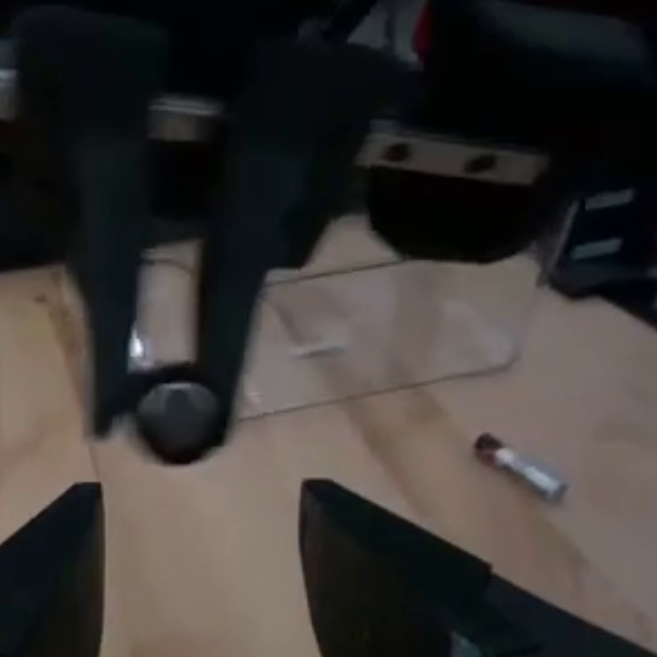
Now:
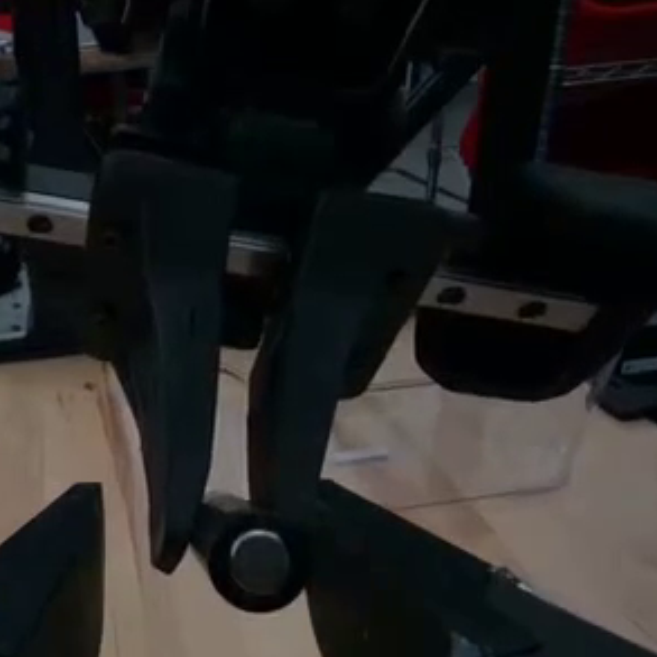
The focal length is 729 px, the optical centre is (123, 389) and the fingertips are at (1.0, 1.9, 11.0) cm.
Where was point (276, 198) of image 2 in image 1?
[214, 55]
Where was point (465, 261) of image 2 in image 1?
[417, 121]
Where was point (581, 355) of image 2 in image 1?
[533, 208]
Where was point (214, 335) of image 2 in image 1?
[145, 201]
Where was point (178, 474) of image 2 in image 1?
[104, 340]
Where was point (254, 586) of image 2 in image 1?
[175, 436]
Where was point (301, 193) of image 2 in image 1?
[239, 48]
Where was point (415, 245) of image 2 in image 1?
[355, 93]
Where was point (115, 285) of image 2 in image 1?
[47, 161]
